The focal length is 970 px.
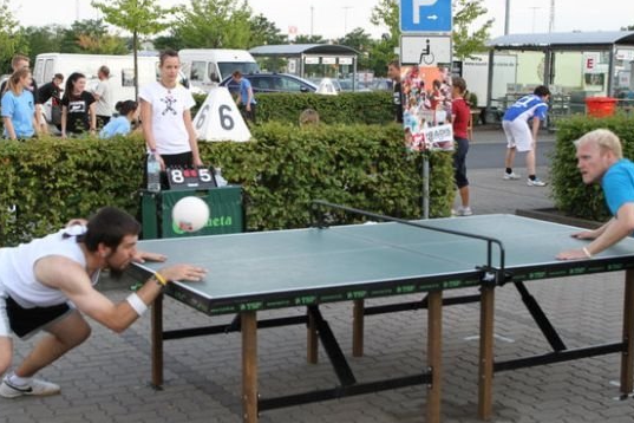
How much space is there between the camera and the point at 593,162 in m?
5.43

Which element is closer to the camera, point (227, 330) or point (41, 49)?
point (227, 330)

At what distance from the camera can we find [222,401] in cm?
591

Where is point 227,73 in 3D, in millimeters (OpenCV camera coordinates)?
(-2895, -4438, 31212)

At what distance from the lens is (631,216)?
5.16m

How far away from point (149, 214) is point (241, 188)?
0.91 meters

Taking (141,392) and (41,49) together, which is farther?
(41,49)

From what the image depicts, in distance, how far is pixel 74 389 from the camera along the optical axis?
6.08 meters

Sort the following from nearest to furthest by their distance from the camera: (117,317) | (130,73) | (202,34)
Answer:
(117,317) → (130,73) → (202,34)

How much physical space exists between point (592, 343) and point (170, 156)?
406 centimetres

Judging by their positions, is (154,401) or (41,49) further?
(41,49)

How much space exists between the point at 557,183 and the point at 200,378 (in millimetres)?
7163

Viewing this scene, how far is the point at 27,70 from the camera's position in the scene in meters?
12.2

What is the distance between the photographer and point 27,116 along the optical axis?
1220 cm

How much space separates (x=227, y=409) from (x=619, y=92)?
24.4 m

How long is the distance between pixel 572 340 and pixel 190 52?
2671 cm

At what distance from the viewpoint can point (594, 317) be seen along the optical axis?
26.7 feet

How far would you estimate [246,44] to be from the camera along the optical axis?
50.1 metres

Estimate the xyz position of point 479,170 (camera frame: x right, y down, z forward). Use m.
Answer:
(3.16, -0.79, 18.82)

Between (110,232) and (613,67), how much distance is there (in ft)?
76.5

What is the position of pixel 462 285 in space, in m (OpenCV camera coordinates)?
(0.75, 0.38, 5.05)

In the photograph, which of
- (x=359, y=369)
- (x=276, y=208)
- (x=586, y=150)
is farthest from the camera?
(x=276, y=208)

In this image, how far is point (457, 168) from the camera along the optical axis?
1275 cm
